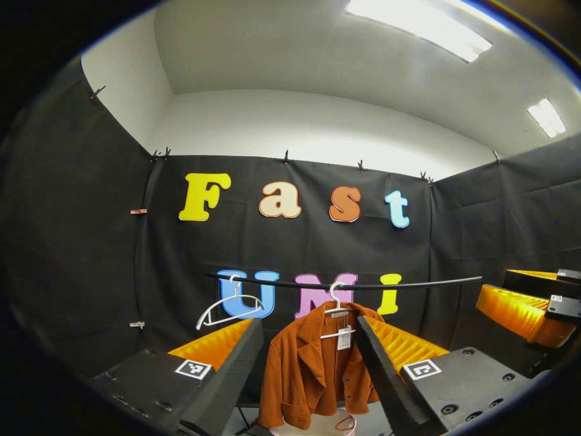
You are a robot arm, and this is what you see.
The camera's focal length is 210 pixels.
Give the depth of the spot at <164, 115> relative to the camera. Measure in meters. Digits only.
1.61
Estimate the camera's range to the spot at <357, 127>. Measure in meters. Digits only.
1.77
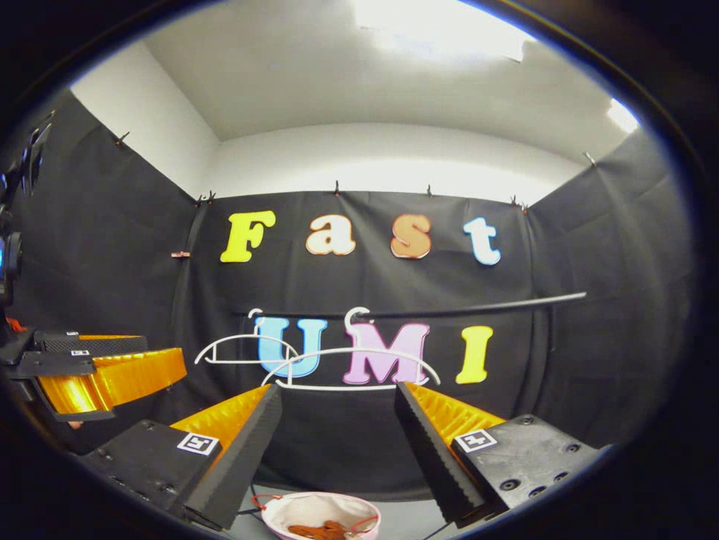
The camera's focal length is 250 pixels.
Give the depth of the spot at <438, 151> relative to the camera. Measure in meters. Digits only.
1.77
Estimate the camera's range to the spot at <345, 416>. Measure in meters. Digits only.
0.82
